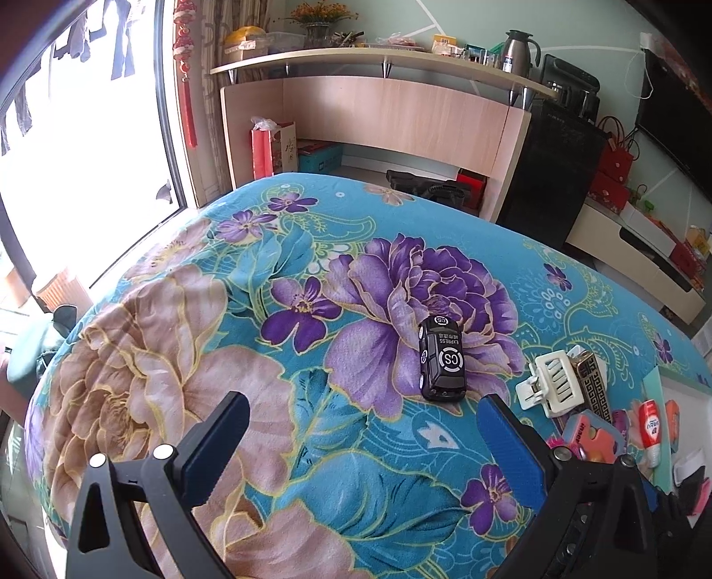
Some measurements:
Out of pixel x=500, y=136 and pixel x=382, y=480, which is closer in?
Pixel x=382, y=480

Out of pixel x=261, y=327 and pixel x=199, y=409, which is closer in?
Pixel x=199, y=409

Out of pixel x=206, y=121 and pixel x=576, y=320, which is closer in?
Pixel x=576, y=320

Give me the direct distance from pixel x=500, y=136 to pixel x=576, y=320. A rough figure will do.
1162 millimetres

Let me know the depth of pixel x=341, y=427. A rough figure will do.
165 millimetres

